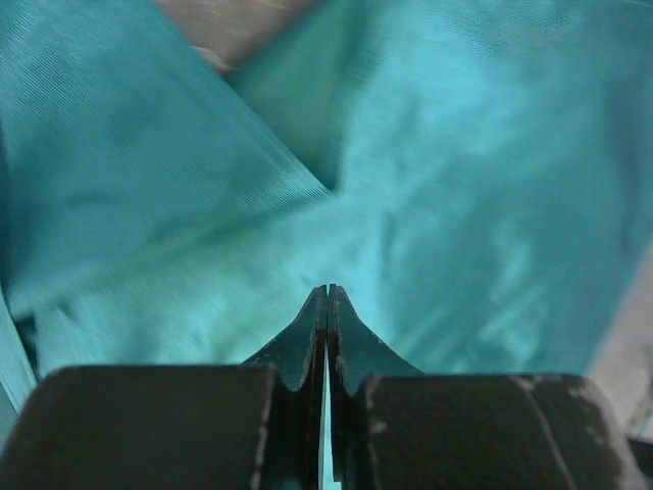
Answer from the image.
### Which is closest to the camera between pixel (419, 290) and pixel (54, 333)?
Pixel (54, 333).

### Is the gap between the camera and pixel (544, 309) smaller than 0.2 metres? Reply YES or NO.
NO.

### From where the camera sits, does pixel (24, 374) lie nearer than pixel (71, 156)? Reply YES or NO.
NO.

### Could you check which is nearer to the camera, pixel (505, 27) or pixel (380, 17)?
Pixel (380, 17).

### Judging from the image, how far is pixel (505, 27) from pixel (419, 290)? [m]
0.127 metres.

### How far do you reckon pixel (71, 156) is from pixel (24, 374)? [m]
0.086 metres.

